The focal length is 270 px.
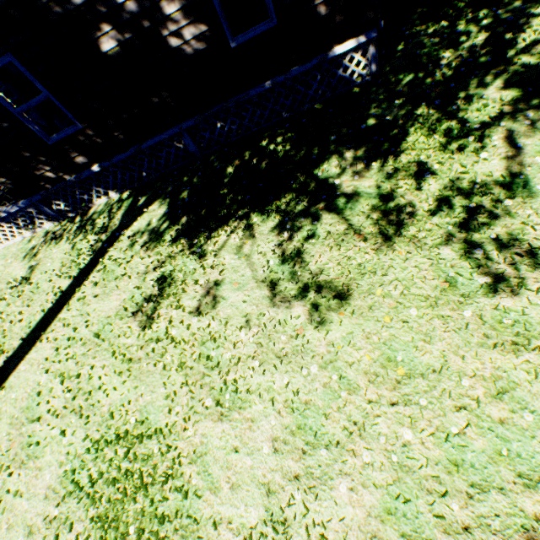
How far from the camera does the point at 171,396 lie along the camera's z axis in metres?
4.49

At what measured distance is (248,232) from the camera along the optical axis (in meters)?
5.70

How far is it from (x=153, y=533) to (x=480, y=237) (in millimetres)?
6151

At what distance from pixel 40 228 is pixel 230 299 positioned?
7.99m

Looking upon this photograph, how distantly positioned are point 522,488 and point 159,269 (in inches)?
252

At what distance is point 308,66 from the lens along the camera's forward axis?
20.2 feet

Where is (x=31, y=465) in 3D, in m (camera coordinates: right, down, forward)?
(-4.21, 3.45, 4.77)

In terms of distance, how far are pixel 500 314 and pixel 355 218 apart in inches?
99.7

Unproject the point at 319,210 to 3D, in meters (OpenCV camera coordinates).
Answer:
(0.98, -1.18, 5.34)

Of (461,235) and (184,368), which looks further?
(184,368)

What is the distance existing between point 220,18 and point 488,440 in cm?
796

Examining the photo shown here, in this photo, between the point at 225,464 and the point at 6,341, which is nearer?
the point at 225,464

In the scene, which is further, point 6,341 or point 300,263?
point 6,341

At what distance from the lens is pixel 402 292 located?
401 centimetres

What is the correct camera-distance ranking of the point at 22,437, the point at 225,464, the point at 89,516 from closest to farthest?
the point at 225,464
the point at 89,516
the point at 22,437

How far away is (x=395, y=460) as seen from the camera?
3117mm

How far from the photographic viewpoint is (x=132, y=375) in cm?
496

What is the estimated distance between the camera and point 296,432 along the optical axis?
3.63 m

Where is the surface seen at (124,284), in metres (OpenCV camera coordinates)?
(-3.32, 0.34, 6.17)

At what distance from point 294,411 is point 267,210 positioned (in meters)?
3.83

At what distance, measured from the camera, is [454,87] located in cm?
571

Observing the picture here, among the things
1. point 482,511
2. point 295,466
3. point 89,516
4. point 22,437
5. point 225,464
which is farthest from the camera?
point 22,437

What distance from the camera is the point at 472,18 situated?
6598 millimetres
